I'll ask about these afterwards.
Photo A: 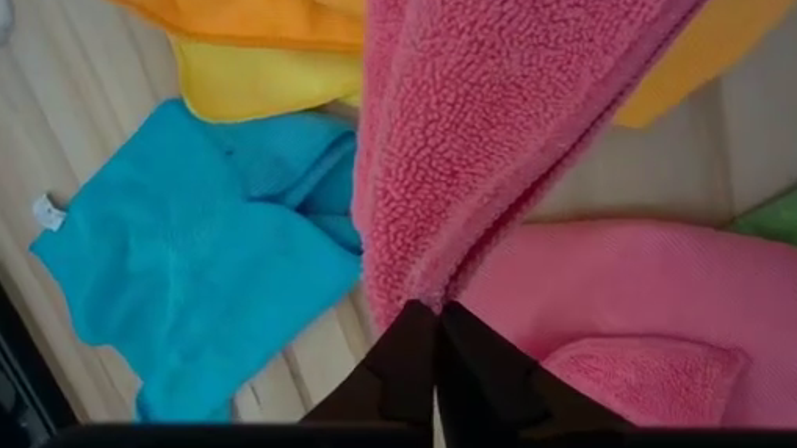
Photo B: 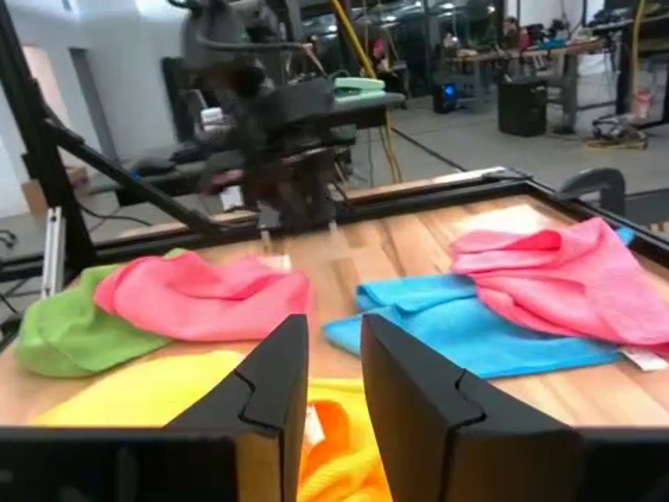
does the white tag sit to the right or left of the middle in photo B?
right

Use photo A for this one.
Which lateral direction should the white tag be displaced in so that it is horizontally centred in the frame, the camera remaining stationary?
right

